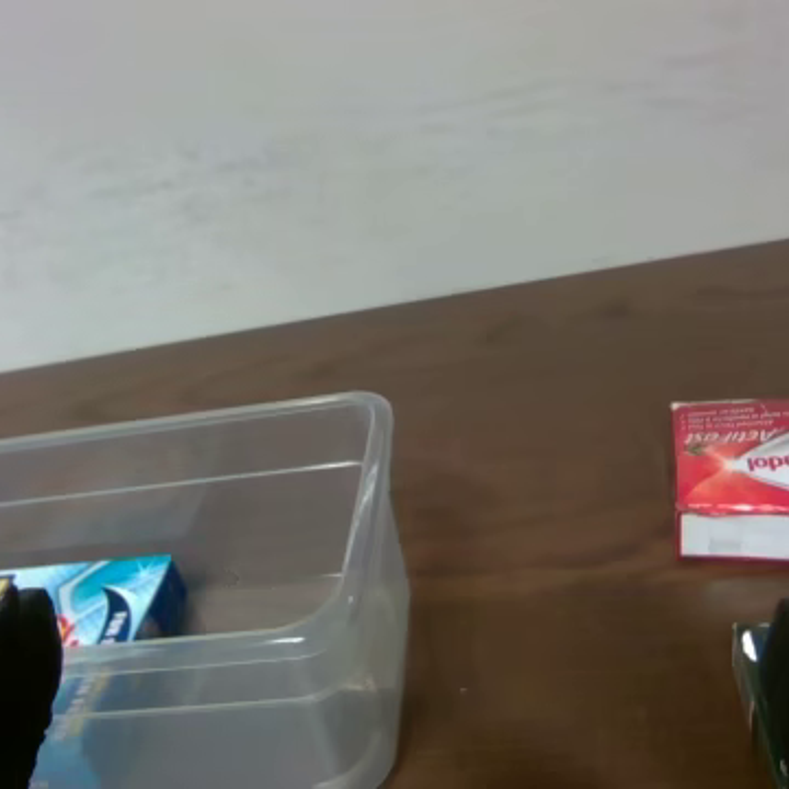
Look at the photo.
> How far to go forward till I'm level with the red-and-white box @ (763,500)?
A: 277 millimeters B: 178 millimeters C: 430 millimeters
B
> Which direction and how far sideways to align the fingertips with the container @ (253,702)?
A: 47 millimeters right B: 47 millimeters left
B
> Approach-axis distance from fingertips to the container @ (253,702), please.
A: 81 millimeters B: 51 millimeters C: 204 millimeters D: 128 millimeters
A
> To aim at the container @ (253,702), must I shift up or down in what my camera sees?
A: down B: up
A
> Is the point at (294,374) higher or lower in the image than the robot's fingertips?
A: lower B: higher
B
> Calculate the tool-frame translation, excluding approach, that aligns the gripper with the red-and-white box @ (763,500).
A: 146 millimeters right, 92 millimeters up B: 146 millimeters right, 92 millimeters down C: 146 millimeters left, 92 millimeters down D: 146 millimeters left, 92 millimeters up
B
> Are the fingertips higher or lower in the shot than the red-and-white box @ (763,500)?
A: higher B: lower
B
